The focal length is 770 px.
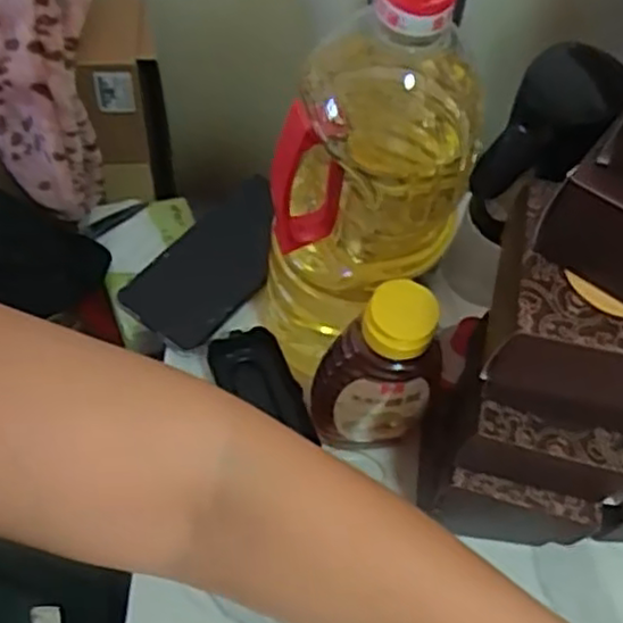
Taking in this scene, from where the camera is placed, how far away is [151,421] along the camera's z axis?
0.925 feet

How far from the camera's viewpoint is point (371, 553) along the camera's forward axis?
0.315 m

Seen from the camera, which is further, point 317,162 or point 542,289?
point 317,162

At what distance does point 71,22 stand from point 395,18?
1.178 ft

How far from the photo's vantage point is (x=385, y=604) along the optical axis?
1.048 feet

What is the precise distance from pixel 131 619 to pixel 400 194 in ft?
1.004

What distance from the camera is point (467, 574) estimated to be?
328mm

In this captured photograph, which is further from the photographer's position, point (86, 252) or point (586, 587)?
point (86, 252)

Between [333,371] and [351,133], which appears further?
[333,371]

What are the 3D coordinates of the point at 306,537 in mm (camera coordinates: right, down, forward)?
(-2, 93, 308)

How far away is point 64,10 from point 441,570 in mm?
521

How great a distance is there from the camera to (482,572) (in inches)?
13.08

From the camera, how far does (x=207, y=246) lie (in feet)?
1.956

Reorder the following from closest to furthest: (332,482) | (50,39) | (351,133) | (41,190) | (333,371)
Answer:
(332,482) → (351,133) → (333,371) → (50,39) → (41,190)

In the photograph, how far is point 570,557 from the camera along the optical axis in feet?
1.674

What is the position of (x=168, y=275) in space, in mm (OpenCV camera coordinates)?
(-108, -26, 584)

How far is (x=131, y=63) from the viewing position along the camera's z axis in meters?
0.626

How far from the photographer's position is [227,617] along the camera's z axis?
0.469 m

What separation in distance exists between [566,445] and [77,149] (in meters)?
0.447

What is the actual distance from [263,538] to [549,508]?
201 millimetres

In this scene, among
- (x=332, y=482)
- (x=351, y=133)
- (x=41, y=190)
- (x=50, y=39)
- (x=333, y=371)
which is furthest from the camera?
(x=41, y=190)

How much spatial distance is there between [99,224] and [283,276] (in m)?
0.284

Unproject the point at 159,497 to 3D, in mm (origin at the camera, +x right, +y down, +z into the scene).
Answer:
(-58, 71, 286)
